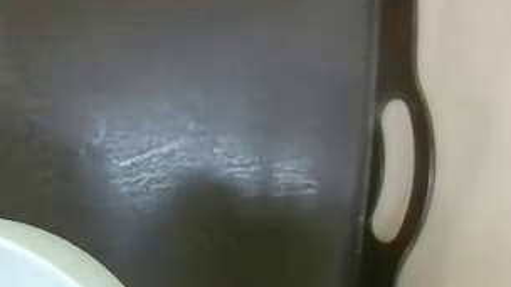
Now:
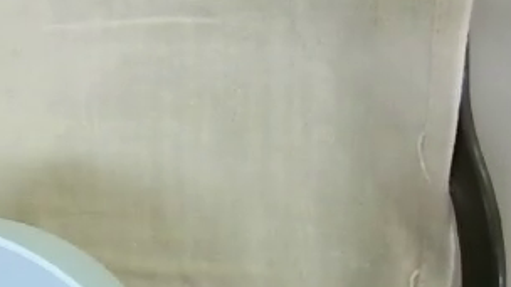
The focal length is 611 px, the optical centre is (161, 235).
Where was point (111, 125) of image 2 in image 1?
[244, 69]
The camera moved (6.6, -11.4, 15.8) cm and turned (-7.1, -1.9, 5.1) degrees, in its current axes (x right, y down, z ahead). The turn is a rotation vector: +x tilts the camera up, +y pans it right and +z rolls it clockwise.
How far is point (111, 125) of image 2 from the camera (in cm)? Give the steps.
Same point in image 1: (244, 69)
Lens distortion: too large to triangulate
Estimated depth ≈ 18.3 cm
